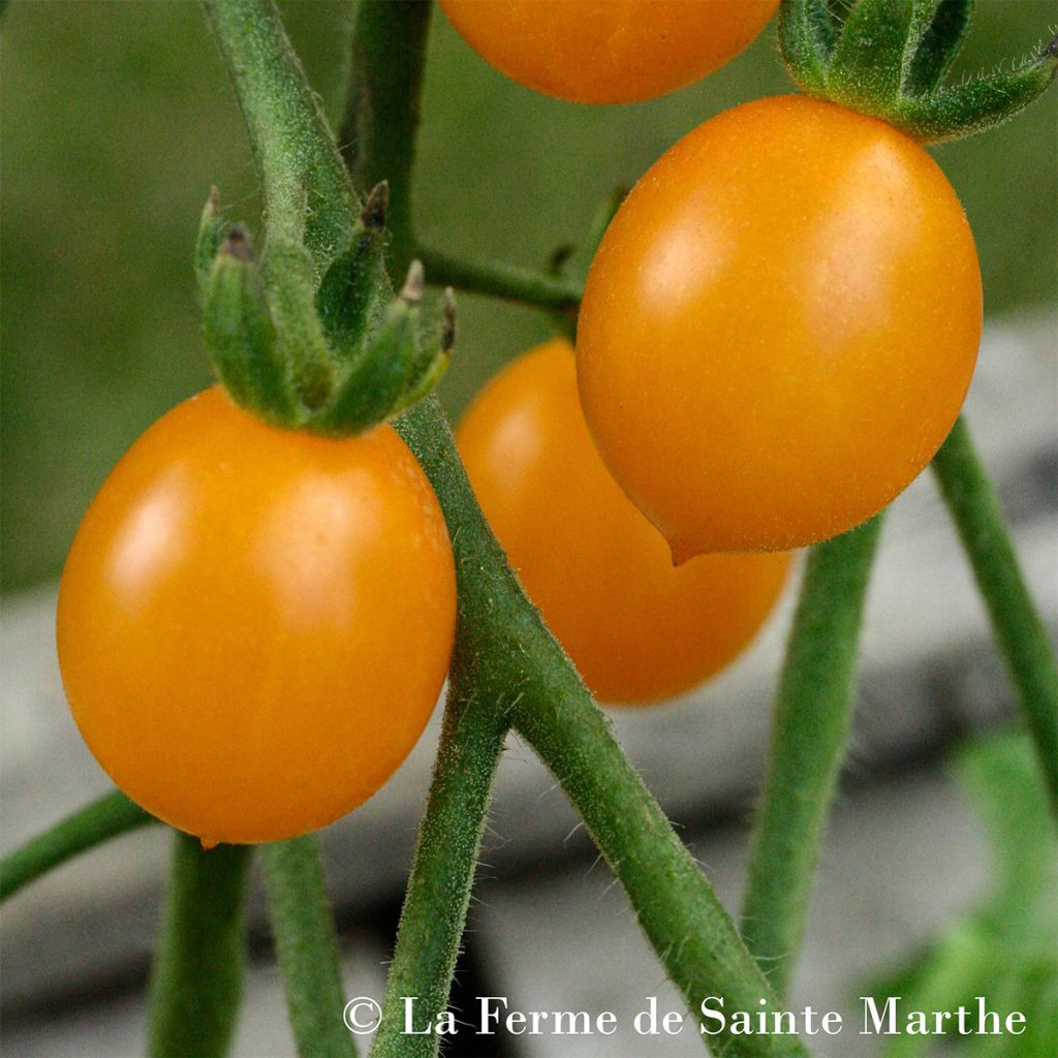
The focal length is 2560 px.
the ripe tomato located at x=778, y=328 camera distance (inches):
5.9
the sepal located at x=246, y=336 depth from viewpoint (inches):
5.6
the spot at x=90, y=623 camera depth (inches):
5.8
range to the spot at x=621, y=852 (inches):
6.0
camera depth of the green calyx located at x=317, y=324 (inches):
5.7
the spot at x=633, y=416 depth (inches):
6.1
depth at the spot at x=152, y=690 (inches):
5.7
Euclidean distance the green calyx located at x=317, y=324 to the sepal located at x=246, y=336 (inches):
0.2
